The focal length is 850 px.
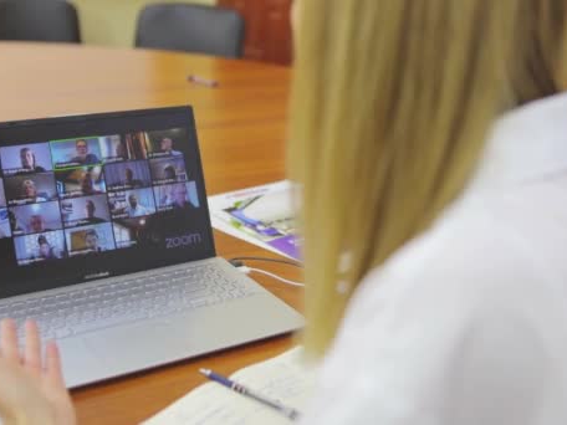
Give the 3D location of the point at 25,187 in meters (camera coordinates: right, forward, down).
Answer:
(-0.37, 1.20, -0.04)

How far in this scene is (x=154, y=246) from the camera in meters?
1.29

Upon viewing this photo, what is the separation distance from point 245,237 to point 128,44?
3.06 m

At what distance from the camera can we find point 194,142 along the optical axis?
4.37ft

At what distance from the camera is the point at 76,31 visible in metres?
3.57

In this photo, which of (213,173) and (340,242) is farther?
(213,173)

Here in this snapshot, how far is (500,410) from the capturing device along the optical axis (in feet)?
2.07

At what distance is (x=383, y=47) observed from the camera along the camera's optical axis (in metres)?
0.66

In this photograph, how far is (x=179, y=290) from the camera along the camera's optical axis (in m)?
1.23

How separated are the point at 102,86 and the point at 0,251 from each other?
1.31 m

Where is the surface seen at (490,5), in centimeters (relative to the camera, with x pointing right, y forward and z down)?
(16, 64, -16)

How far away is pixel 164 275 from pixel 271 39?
3.06 m

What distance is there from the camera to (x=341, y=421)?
0.63 m

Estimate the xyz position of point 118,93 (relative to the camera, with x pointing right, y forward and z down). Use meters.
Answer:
(-0.45, 2.34, -0.33)

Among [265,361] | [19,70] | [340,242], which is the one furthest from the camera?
[19,70]

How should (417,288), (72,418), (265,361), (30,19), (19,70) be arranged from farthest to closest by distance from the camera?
(30,19) → (19,70) → (265,361) → (72,418) → (417,288)

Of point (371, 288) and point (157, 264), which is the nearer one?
point (371, 288)

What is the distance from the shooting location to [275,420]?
98 cm

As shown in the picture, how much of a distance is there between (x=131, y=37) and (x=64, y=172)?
3.23 m

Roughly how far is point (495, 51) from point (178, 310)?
0.67 meters

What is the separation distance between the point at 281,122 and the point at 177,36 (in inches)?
45.4

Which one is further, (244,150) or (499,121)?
(244,150)

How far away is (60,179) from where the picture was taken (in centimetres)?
122
